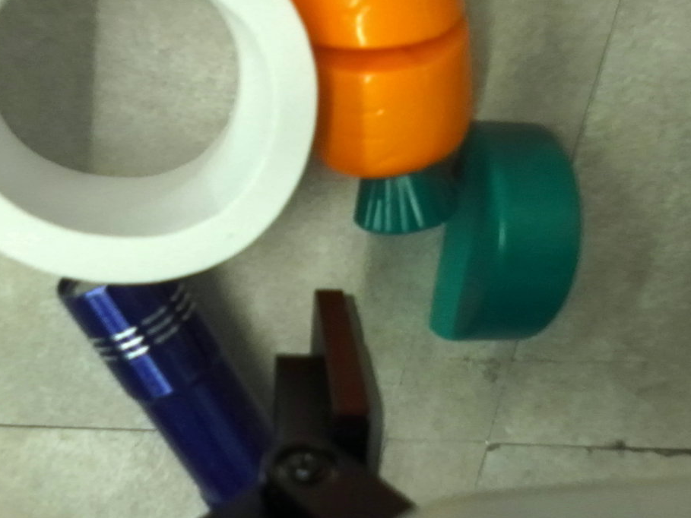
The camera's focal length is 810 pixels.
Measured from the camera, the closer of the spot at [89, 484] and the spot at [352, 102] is the spot at [352, 102].
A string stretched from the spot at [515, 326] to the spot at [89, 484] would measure 11.1 centimetres.
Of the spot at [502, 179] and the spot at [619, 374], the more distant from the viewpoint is the spot at [619, 374].
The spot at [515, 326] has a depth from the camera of 18.7 centimetres.
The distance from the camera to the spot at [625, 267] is 21.9 centimetres.
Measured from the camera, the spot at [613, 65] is 19.8 centimetres away.
